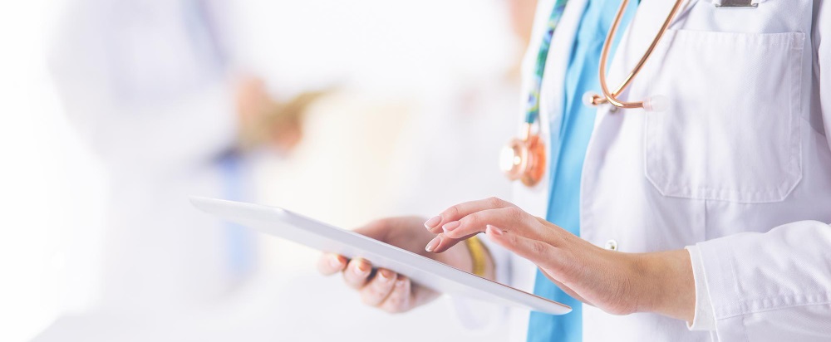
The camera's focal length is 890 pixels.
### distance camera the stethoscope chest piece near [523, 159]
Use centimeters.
The stethoscope chest piece near [523, 159] is at a depth of 73.3 cm.

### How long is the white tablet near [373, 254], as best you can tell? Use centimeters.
The estimate for the length of the white tablet near [373, 254] is 22.5 cm.

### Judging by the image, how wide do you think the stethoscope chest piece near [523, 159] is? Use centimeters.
The real-world width of the stethoscope chest piece near [523, 159] is close to 4.3 cm.

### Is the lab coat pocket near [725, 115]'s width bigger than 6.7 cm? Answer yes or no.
yes

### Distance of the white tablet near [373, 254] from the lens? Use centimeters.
The distance between the lens and the white tablet near [373, 254] is 52.3 cm.

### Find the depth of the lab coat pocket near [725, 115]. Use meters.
The camera sees the lab coat pocket near [725, 115] at a depth of 0.612 m.

